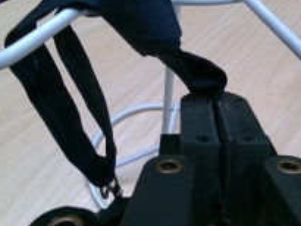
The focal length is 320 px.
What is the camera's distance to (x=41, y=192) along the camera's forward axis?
27.3 centimetres

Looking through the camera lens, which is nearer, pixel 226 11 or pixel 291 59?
pixel 291 59

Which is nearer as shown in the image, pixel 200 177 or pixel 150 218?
pixel 150 218

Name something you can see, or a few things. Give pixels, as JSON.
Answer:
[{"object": "dark strap", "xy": [128, 2]}]

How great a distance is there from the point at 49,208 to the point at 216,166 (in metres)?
0.21

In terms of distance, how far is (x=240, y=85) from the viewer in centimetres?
35.6

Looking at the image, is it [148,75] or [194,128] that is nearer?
[194,128]

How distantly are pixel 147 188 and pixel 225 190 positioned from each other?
0.03 m

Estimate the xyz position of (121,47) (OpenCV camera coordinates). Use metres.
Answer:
(-0.033, -0.078, 0.390)

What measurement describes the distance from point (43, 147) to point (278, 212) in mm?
266

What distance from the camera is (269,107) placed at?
0.34m

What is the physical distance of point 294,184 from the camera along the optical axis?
6.6 cm

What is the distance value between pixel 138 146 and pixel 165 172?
229mm

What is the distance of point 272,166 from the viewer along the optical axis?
0.07 m

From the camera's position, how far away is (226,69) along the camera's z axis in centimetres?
37.3

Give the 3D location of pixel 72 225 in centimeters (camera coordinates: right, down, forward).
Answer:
(-1.5, 2.2, 6.5)

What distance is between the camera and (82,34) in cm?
40.4

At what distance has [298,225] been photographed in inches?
2.18
